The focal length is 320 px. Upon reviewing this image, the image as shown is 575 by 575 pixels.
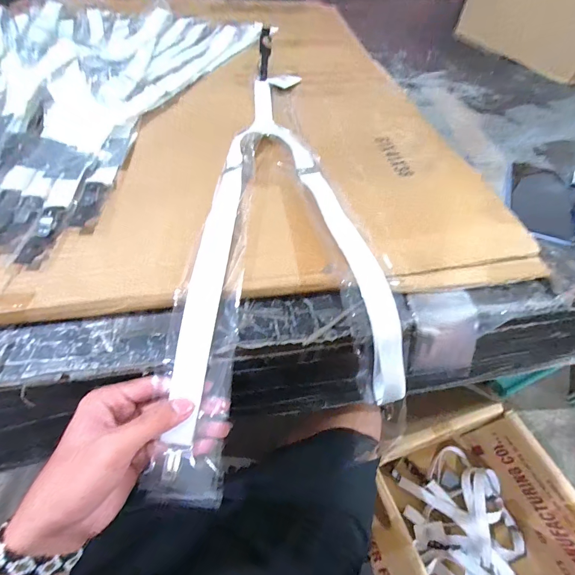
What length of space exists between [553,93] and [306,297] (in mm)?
727

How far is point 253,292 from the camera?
30.8cm

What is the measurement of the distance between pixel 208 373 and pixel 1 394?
17.4 cm

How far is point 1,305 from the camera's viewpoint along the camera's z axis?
28.6 centimetres

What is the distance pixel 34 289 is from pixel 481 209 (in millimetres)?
486

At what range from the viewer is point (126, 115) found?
1.499 ft

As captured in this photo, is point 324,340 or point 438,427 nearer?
point 324,340

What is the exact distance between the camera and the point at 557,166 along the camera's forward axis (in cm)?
48.2

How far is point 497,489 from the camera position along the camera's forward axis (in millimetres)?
827

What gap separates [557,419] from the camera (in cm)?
98.3

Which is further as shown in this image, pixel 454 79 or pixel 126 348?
pixel 454 79

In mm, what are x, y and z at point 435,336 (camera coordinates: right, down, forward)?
(147, 48, 318)

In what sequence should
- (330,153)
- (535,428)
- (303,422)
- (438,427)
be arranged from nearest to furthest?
(330,153), (303,422), (438,427), (535,428)

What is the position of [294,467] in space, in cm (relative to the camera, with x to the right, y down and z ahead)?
(1.2, 27.9, 49.5)

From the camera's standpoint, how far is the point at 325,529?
1.327ft

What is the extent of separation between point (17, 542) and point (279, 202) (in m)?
0.359

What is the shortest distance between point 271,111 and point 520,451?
2.939ft

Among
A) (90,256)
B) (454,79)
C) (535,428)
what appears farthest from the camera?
(535,428)

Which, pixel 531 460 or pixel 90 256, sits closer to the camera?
pixel 90 256

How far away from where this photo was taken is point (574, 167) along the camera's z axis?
0.479 m

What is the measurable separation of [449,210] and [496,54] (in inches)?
25.80

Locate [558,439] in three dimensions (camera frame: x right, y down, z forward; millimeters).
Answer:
(816, 457, 960)

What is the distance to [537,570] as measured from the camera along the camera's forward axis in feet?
2.479
